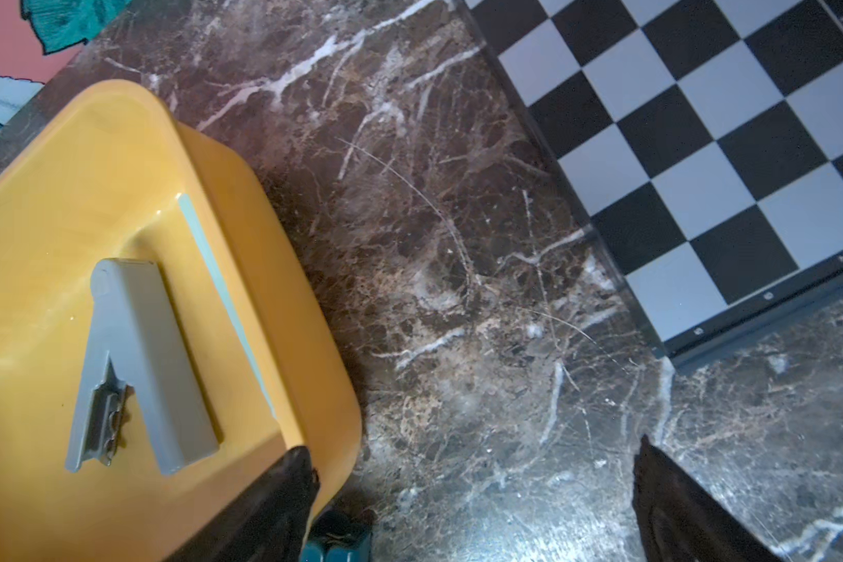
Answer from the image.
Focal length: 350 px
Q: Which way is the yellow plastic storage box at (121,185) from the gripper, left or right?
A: Left, that's it.
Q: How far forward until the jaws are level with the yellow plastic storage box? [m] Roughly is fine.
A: Approx. 0.16 metres.
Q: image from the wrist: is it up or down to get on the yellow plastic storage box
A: It has to go up to point at the yellow plastic storage box.
